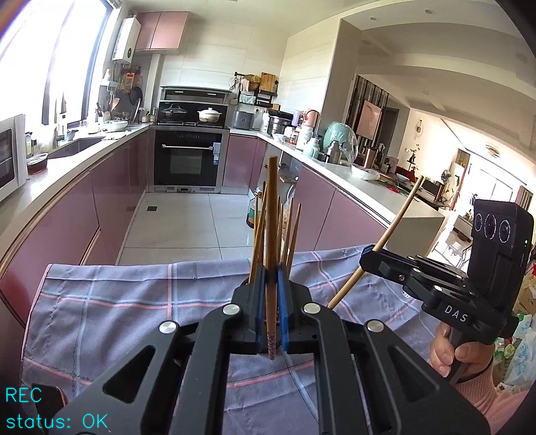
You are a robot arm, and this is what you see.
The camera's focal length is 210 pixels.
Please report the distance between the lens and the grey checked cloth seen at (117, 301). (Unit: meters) 0.26 metres.
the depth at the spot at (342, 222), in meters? 1.03 metres.
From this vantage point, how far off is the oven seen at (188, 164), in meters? 2.18 metres.
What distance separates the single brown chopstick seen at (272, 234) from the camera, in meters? 0.12 metres.
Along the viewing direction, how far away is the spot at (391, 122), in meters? 3.66 metres.
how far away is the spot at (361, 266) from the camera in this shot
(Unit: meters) 0.16 metres.
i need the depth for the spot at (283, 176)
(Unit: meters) 1.81 metres.
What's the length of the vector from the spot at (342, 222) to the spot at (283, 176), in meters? 0.91 metres.
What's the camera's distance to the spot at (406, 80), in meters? 2.34 metres.
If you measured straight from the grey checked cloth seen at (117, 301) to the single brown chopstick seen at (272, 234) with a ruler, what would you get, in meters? 0.33 metres.
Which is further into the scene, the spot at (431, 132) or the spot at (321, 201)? The spot at (431, 132).
